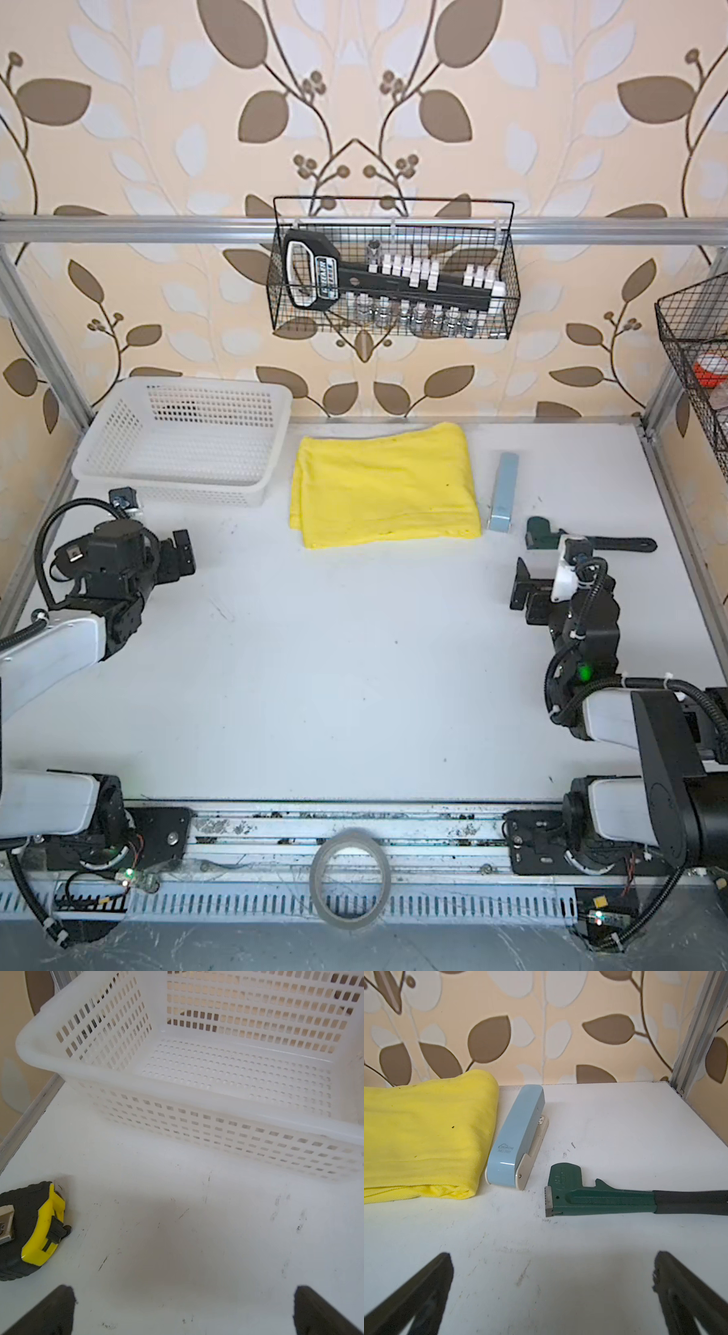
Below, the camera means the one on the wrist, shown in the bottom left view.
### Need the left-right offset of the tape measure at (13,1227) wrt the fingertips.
13.7 centimetres to the left or so.

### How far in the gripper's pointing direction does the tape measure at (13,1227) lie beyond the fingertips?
Roughly 8.3 centimetres ahead of the tips.

